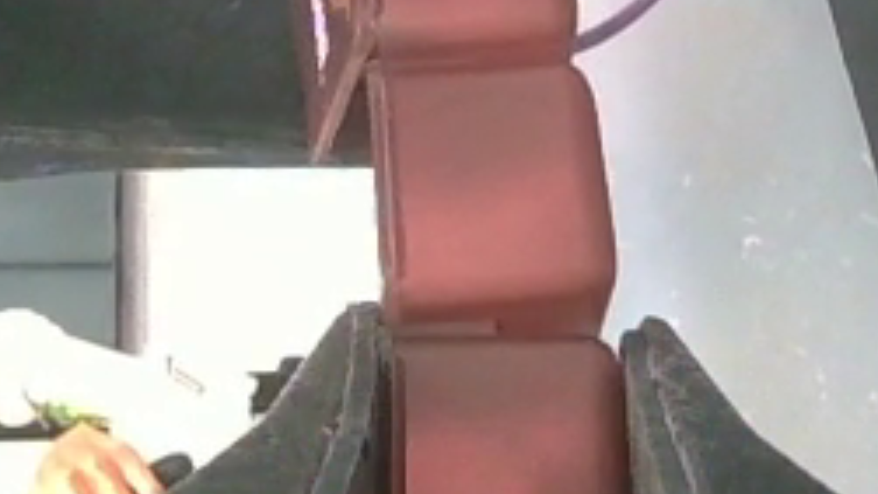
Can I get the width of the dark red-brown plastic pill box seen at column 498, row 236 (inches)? 0.9 inches.
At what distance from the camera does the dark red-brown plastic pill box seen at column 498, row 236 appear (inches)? 5.1 inches.
